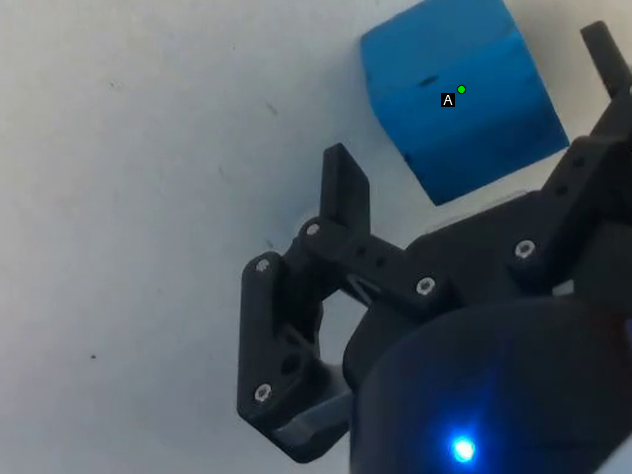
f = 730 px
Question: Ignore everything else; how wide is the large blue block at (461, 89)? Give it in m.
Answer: Around 0.049 meters.

